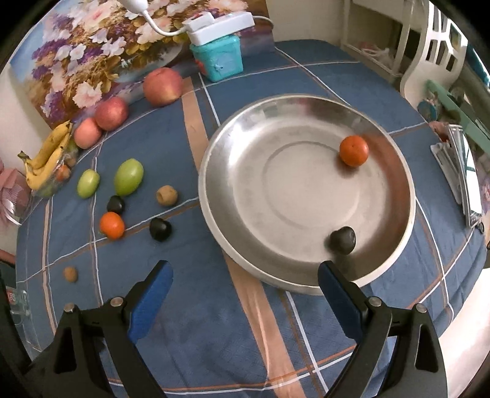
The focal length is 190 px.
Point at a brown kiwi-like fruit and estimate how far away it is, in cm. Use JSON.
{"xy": [167, 195], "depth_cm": 20.0}
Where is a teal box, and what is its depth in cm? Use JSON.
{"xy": [219, 61], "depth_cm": 25.8}
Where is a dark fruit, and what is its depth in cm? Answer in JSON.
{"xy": [116, 204], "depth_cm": 21.1}
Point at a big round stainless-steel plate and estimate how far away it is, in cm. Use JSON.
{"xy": [239, 171], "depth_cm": 21.3}
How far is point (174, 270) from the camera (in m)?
0.186
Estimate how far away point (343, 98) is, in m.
0.240
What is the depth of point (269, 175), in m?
0.208
